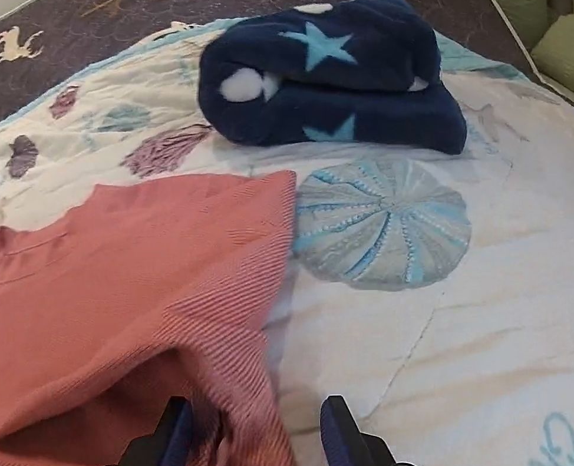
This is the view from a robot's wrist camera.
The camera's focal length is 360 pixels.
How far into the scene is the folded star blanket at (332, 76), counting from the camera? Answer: About 9 inches.
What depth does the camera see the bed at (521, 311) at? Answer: About 6 inches.
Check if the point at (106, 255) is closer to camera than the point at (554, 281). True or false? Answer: False.
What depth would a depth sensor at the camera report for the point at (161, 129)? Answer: About 15 inches.
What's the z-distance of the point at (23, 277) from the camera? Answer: About 8 inches.
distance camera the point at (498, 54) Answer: About 26 inches.
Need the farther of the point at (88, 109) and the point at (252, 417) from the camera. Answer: The point at (88, 109).
